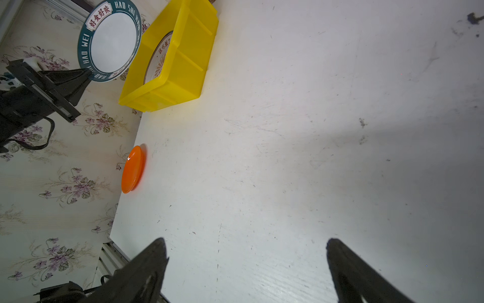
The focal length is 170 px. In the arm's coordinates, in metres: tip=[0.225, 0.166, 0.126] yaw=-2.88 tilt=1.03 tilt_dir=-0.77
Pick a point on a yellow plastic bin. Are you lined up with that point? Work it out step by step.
Yellow plastic bin: at (189, 17)
Where the gripper would land, going straight down: (316, 232)
Gap right in the image ≈ -0.187 m
Gap up in the image ≈ 0.402 m
Image right, in the arm's axes = (cos(yaw), sin(yaw)) = (cos(-2.88), sin(-2.88)) = (-0.966, -0.259)
Image up, in the arm's axes = (-sin(yaw), cos(yaw)) = (0.259, -0.966)
Move = gap right * image right + gap up * image up = -0.187 * (-0.966, -0.259) + 0.402 * (0.259, -0.966) = (0.285, -0.340) m
New position = tip + move = (0.225, 0.166) + (0.285, -0.340) = (0.510, -0.174) m
Distance to move = sqrt(0.285^2 + (-0.340)^2) = 0.444 m
Lined up (within 0.02 m)? 0.444 >= 0.02, so no
